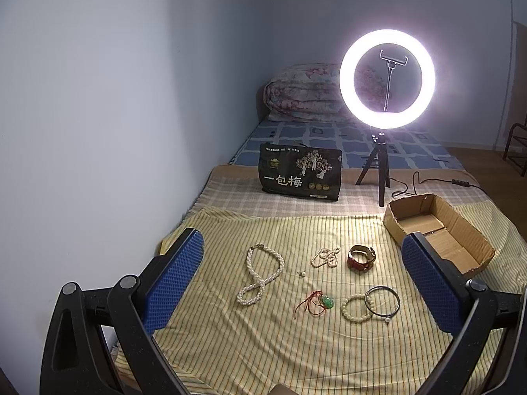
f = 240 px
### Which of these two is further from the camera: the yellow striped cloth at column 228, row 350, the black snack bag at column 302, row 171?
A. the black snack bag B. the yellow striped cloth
A.

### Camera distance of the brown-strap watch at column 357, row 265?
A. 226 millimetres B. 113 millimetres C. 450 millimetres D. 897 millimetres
C.

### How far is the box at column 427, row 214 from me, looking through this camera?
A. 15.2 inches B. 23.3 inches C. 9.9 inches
B.

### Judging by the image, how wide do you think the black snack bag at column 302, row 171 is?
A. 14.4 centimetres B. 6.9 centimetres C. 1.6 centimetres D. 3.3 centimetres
A.

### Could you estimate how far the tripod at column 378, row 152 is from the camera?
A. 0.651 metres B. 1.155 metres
A.

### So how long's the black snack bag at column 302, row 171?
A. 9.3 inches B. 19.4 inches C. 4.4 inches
A.

